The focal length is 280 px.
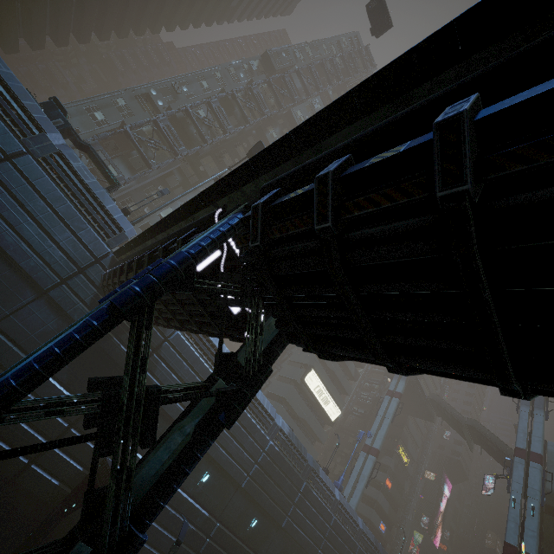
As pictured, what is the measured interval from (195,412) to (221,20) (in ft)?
228

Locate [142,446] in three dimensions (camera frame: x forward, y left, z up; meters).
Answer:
(3.96, 1.93, -2.42)

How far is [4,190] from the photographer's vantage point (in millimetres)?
13180

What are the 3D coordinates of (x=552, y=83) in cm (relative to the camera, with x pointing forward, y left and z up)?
(198, -197, 138)

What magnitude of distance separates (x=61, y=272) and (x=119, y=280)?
517 cm

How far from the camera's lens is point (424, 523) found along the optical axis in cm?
6281

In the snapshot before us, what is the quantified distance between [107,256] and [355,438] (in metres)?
53.0

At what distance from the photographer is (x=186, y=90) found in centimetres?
3472

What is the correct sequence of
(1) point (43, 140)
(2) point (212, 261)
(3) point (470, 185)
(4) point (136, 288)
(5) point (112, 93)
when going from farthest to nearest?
(5) point (112, 93)
(1) point (43, 140)
(2) point (212, 261)
(4) point (136, 288)
(3) point (470, 185)

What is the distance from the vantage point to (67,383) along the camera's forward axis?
14203mm

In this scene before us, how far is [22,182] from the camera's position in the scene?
44.1 ft

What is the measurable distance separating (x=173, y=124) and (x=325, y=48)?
41291 mm

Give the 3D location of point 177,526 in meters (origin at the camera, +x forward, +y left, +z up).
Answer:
(16.97, 6.07, -15.30)

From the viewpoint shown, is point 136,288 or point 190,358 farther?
point 190,358

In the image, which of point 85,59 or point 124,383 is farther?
point 85,59

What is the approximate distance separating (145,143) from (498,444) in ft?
202

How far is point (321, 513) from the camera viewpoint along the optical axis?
25.1 m

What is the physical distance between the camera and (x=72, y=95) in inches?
2046

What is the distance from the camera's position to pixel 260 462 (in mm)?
21172

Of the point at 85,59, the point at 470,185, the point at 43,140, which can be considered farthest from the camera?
the point at 85,59

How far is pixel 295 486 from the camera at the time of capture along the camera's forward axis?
23.4m

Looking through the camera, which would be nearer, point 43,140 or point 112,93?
point 43,140

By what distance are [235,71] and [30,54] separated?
4026 cm
